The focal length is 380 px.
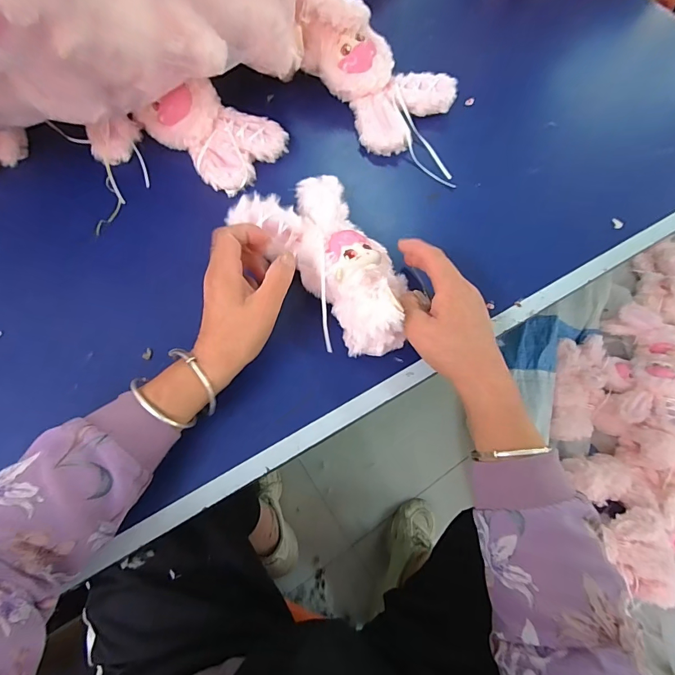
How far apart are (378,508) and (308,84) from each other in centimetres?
80.1

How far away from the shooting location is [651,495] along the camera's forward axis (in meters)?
0.808

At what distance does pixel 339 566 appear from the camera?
0.791 meters

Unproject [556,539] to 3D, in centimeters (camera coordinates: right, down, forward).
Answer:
(16.4, 15.3, 29.2)

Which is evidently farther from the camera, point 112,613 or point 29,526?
point 112,613

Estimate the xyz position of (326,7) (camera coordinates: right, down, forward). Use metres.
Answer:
(-0.015, -0.397, 0.472)

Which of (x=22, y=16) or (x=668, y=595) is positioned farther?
(x=668, y=595)

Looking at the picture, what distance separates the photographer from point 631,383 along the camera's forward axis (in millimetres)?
893

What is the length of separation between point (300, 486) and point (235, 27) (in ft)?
2.601

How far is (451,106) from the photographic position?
0.519 metres

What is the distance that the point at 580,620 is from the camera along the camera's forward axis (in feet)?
0.913

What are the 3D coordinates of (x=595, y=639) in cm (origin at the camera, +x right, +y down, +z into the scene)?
(18.0, 21.3, 27.1)

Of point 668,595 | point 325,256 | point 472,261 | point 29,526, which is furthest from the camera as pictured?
point 668,595

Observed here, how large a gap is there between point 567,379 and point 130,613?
91.6 centimetres

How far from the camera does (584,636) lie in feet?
0.894

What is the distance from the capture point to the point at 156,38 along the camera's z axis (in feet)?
1.159

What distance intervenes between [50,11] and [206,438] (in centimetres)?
35.8

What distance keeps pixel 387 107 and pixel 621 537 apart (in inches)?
34.66

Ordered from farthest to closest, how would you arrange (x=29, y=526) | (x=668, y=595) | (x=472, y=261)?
(x=668, y=595)
(x=472, y=261)
(x=29, y=526)

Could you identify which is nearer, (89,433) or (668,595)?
(89,433)

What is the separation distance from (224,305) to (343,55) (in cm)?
38.4

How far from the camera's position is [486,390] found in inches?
12.81

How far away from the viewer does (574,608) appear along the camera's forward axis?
0.282m
